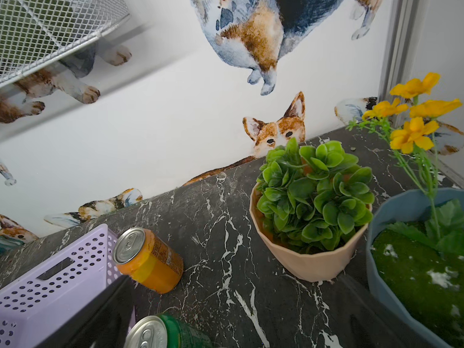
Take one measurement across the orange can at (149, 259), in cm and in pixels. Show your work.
Real size ≈ 12.0 cm
Edges: (117, 240), (180, 277)
Size in the image = √((180 − 117)² + (277 − 240)²) = 73 px
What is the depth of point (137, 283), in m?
0.389
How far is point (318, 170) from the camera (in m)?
0.214
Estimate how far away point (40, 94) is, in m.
0.387
